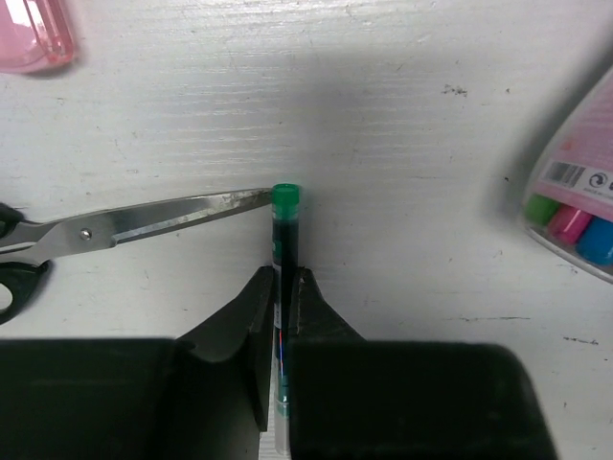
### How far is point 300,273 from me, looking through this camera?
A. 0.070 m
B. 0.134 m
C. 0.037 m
B

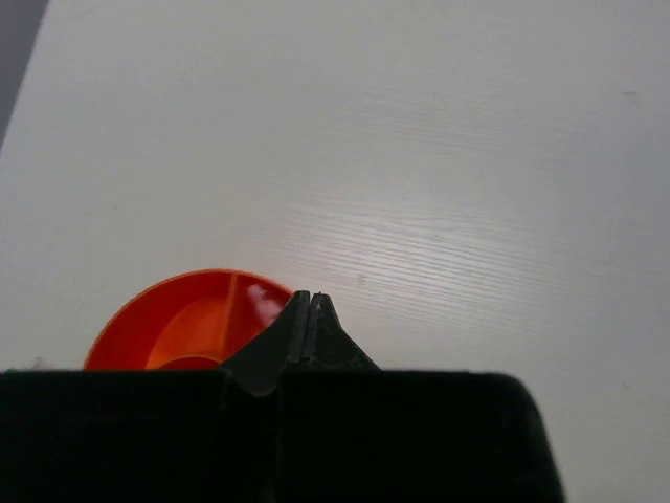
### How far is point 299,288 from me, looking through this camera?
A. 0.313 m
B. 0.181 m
A

